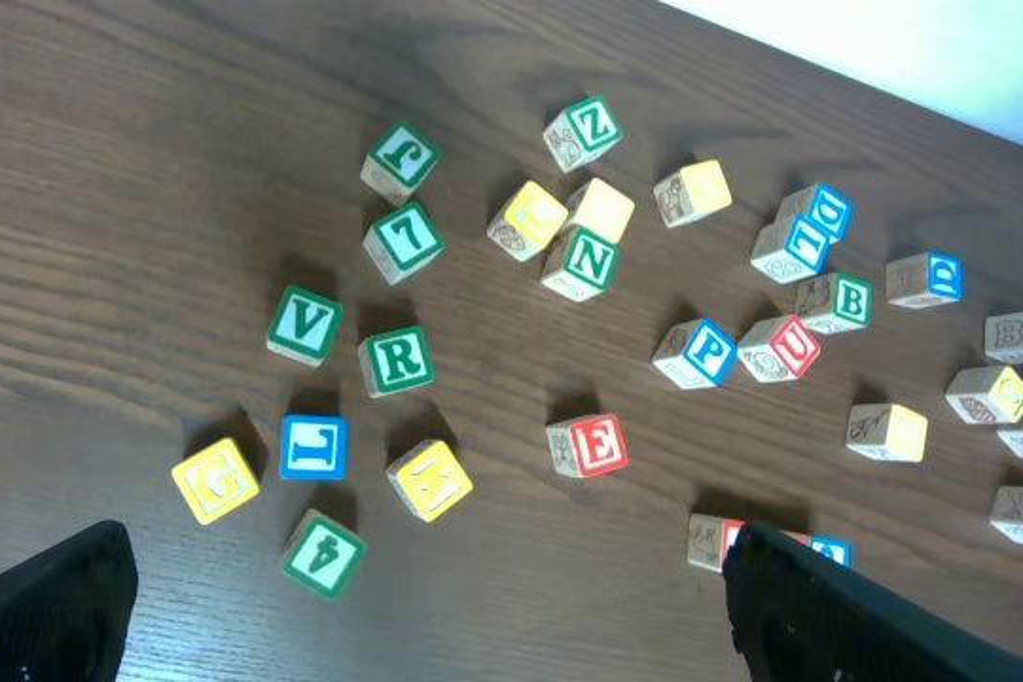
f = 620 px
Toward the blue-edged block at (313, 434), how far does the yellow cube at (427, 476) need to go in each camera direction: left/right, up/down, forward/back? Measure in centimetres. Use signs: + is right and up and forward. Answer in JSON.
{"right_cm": -5.5, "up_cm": 2.2, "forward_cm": -1.1}

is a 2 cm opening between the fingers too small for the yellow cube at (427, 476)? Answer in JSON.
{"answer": true}

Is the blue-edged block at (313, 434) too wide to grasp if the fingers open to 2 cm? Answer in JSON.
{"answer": true}

